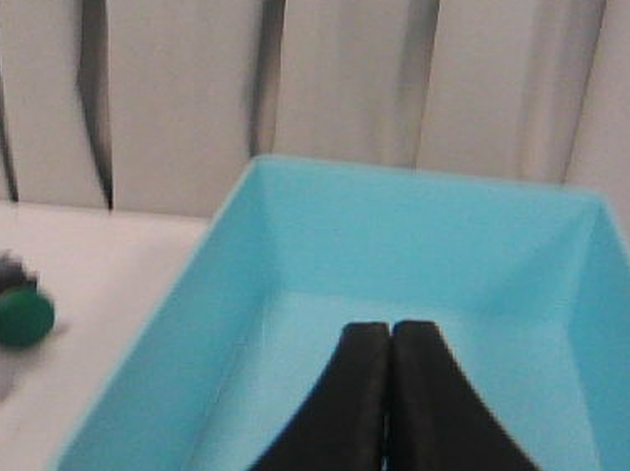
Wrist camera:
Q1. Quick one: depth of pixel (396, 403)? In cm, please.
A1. I'd say 9.3cm.

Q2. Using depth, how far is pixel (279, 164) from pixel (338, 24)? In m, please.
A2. The distance is about 0.127m.

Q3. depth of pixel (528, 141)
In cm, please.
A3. 65.2cm.

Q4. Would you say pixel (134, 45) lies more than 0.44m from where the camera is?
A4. yep

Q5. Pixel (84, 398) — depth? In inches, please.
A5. It's about 19.5in away.

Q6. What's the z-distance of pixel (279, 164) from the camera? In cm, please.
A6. About 55.3cm from the camera.

